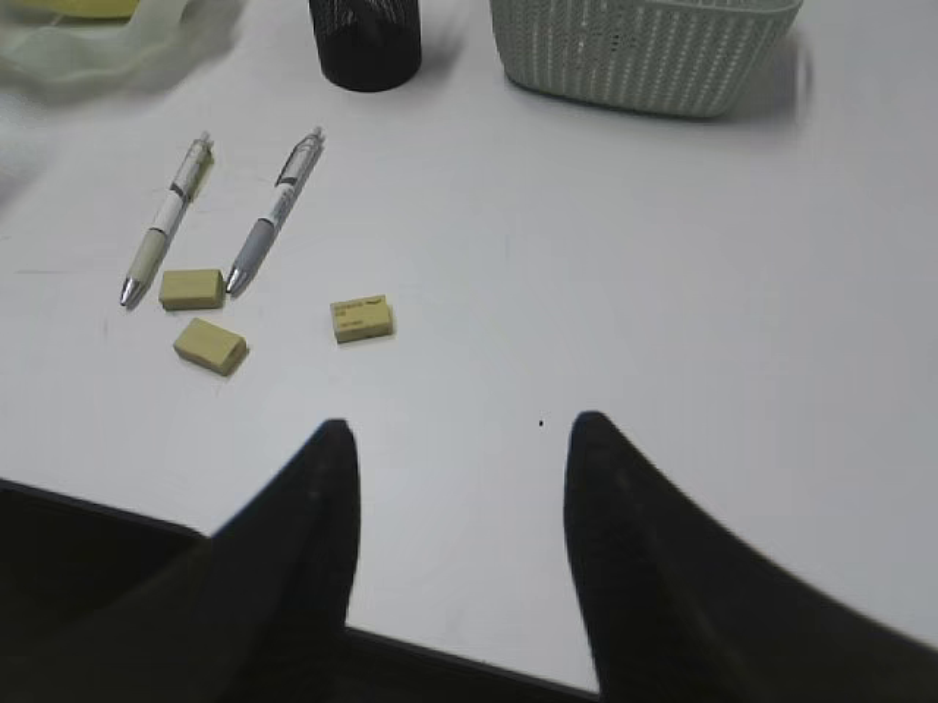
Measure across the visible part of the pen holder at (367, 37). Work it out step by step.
True span ≈ 7.1 cm
Edge pixels: (317, 46), (419, 46)
Span in the image = 419 - 317 = 102 px
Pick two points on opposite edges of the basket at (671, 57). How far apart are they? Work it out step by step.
True span ≈ 16.9 cm
Edge pixels: (501, 58), (762, 58)
Span in the image = 762 - 501 = 261 px
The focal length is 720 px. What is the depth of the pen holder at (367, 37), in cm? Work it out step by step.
Depth = focal length × true span / span in the image = 720 × 7.1 / 102 = 50.1 cm
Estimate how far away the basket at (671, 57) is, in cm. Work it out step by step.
Depth = focal length × true span / span in the image = 720 × 16.9 / 261 = 46.6 cm
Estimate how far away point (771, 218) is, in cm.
45.0
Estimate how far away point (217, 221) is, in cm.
44.4
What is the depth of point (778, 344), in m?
0.40
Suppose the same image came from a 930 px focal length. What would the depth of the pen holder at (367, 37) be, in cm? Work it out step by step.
Depth = focal length × true span / span in the image = 930 × 7.1 / 102 = 64.7 cm
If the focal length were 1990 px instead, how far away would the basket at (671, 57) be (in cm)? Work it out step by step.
Depth = focal length × true span / span in the image = 1990 × 16.9 / 261 = 128.9 cm
